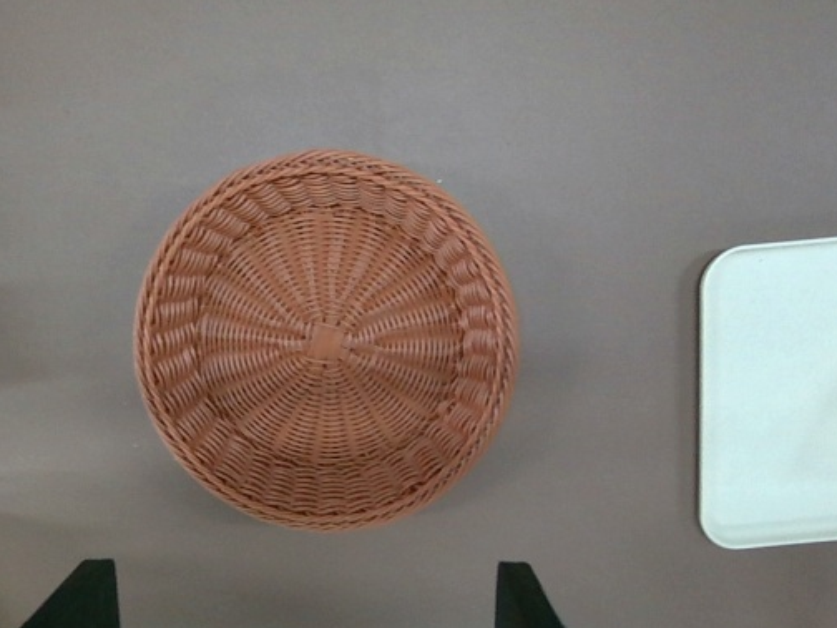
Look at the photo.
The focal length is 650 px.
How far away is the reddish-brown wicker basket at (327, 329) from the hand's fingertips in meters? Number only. 0.37
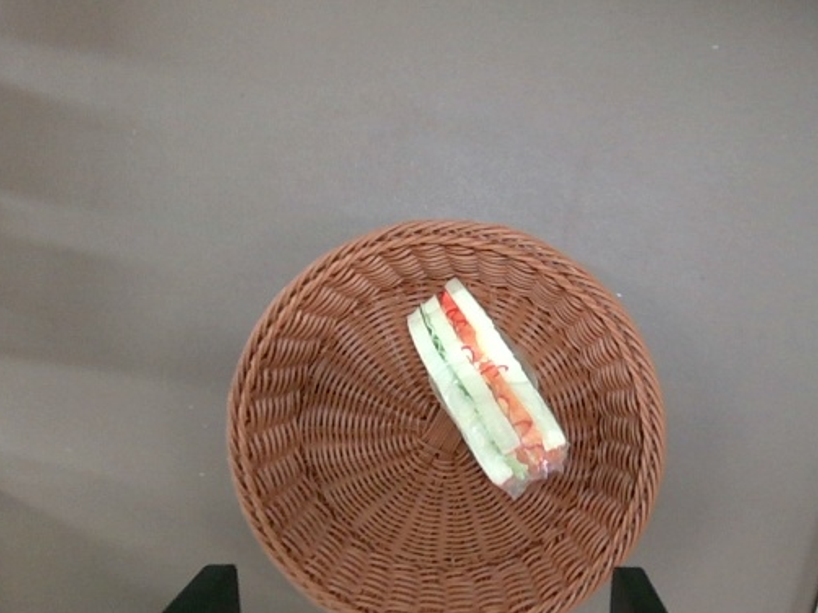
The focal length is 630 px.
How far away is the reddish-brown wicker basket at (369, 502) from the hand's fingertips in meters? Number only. 0.32
